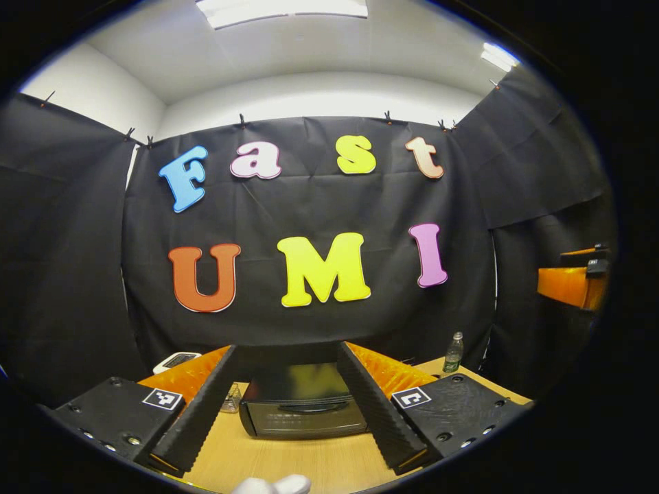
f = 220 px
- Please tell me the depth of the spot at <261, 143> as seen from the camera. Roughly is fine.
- 0.82m
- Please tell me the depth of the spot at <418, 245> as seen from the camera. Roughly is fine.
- 0.81m
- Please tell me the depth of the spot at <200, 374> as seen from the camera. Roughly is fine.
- 0.08m
